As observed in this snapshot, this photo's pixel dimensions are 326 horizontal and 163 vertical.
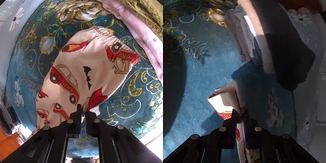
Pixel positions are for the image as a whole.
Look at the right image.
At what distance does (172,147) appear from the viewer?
0.132 meters

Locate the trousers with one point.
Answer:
(225, 100)

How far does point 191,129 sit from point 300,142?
0.811 meters

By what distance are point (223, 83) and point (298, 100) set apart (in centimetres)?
50.2

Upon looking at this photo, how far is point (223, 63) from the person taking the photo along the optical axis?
0.863 feet

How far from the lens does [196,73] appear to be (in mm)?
212

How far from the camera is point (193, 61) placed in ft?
0.688

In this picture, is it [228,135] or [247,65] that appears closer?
[228,135]

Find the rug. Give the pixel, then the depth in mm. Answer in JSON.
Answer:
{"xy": [195, 86], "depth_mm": 207}

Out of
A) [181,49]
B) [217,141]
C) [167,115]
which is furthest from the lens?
[181,49]

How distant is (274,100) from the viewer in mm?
391

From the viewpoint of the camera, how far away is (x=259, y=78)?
347 millimetres

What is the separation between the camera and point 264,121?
0.338 metres

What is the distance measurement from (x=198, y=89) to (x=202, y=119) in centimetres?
7.9

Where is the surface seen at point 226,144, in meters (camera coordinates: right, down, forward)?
(-0.014, 0.054, 0.063)

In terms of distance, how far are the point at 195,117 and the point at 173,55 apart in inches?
6.81

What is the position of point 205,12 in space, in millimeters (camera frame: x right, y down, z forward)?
(-135, -258, 238)

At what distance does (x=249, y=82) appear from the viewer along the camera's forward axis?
0.314 meters
